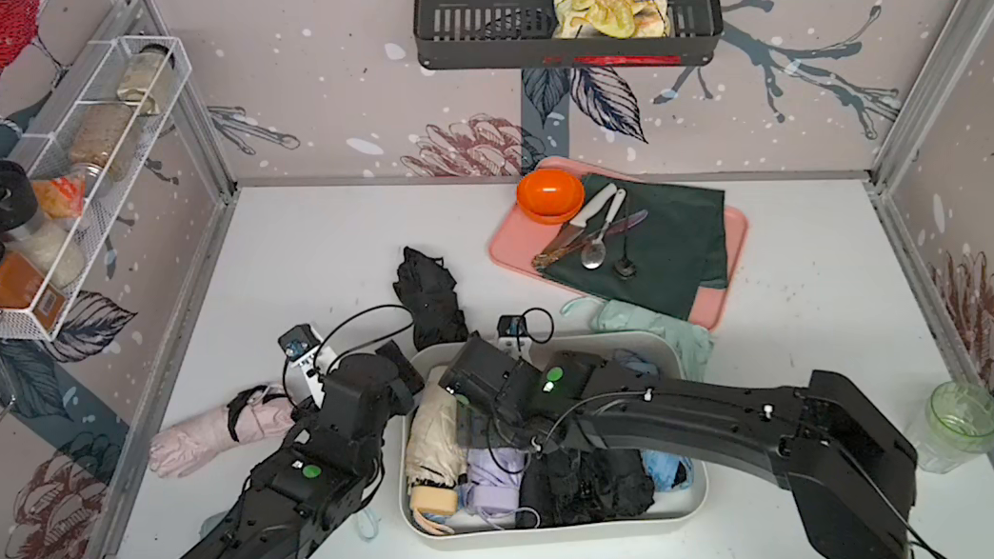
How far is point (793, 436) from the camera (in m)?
0.488
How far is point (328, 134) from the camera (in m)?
1.214
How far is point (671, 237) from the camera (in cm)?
113.6
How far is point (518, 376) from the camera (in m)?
0.666
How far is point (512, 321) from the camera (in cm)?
78.6
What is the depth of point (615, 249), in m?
1.123
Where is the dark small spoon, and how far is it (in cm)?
(626, 269), 108.0 cm
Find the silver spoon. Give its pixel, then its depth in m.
(594, 253), 1.121 m
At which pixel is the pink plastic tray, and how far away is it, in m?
(581, 172), 1.229 m
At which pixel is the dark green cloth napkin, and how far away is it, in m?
(654, 246), 1.119 m
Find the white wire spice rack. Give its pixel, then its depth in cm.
(86, 164), 76.5 cm
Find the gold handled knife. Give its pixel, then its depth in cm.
(569, 232), 115.6 cm
